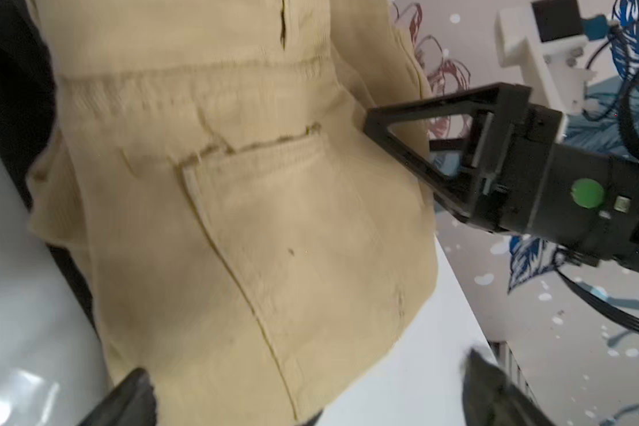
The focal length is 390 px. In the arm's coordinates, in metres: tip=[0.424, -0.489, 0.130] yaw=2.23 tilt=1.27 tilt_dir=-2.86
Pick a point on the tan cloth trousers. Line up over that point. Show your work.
Tan cloth trousers: pixel (241, 225)
Where the gripper would land: (186, 397)
Offset right in the picture ~ 0.000 m
Offset up in the picture ~ 0.051 m
Picture right, in the arm's axes = (cos(yaw), sin(yaw)) = (cos(2.23), sin(2.23)) = (-0.612, 0.790)
Picture up, in the arm's axes = (-sin(yaw), cos(yaw)) = (-0.790, -0.612)
Move = offset right * picture right + offset up * picture up = 0.000 * (-0.612, 0.790) + 0.051 * (-0.790, -0.612) = (-0.040, -0.031) m
Goal = tip + move = (0.424, -0.489) + (-0.040, -0.031) = (0.384, -0.520) m
Distance to move = sqrt((-0.040)**2 + (-0.031)**2) = 0.051 m
Lined up to begin with (within 0.02 m)? 0.051 >= 0.02, so no
